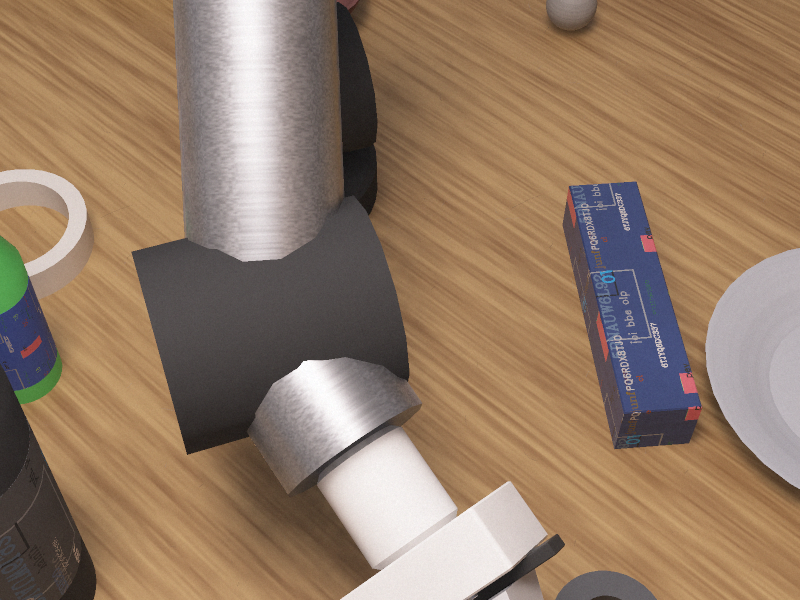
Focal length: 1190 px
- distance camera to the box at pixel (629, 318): 72 centimetres
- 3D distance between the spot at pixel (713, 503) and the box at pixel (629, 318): 12 centimetres
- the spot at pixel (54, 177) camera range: 81 centimetres
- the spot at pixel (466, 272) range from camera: 79 centimetres
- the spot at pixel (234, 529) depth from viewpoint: 68 centimetres
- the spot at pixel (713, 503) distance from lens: 69 centimetres
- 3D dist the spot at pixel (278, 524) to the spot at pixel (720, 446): 26 centimetres
